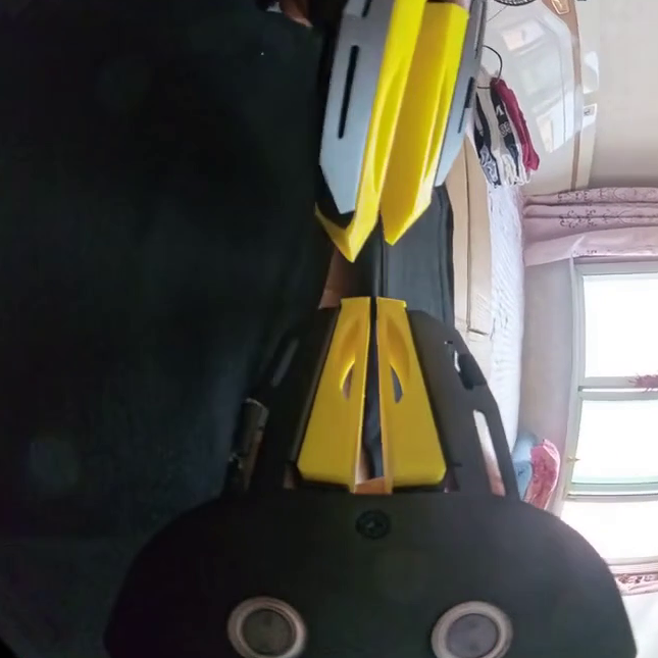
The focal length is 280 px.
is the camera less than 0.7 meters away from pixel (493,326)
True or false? false
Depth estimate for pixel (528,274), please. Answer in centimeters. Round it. approx. 185 centimeters
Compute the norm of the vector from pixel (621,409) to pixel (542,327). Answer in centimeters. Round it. approx. 108 centimeters
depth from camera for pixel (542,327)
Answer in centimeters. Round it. approx. 181 centimeters
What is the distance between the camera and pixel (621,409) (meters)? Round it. approx. 1.50 meters
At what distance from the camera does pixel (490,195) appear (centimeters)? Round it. approx. 92 centimeters
